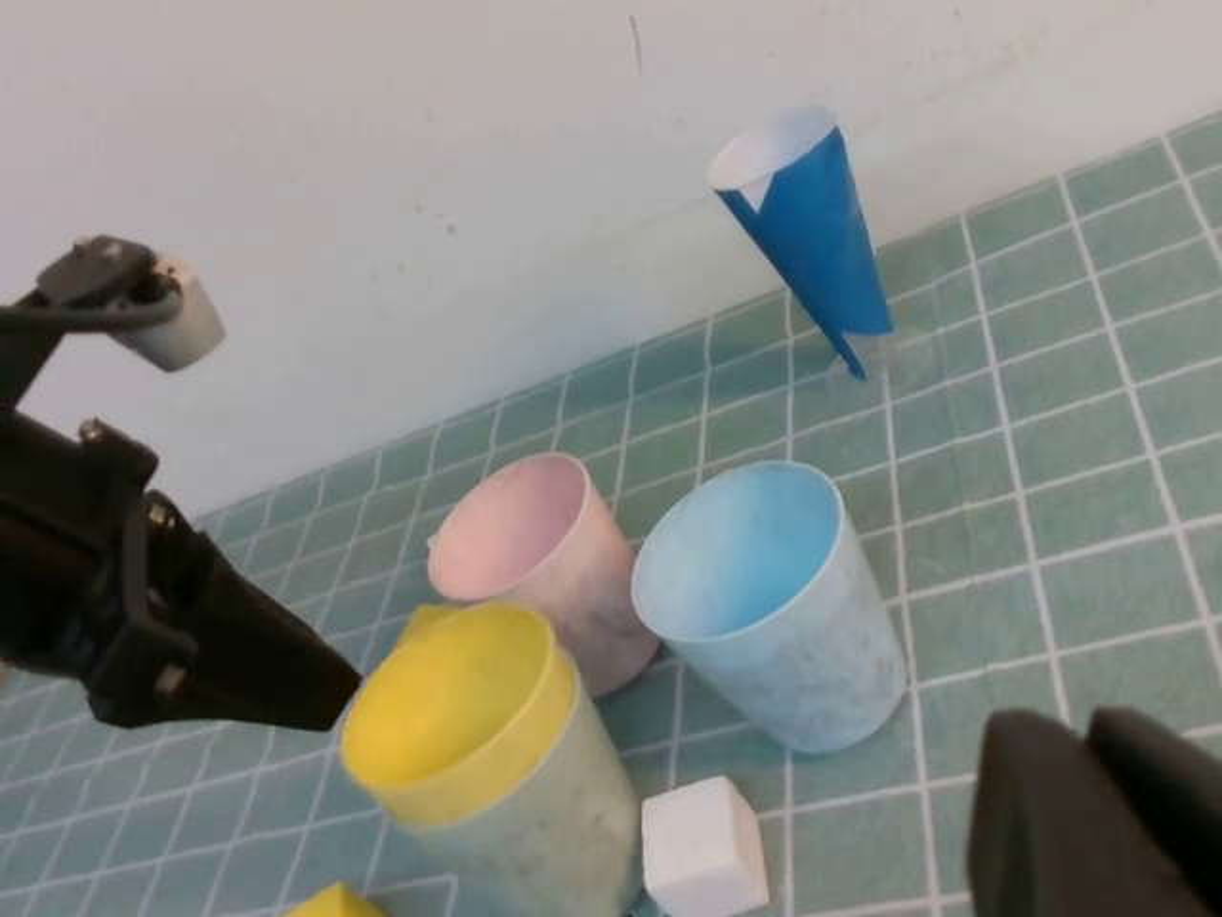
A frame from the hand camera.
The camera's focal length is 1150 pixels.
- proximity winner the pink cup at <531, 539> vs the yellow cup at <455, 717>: the yellow cup
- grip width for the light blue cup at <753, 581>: 71 mm
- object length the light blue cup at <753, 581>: 102 mm
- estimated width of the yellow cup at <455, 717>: 78 mm
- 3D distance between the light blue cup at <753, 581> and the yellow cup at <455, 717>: 119 mm
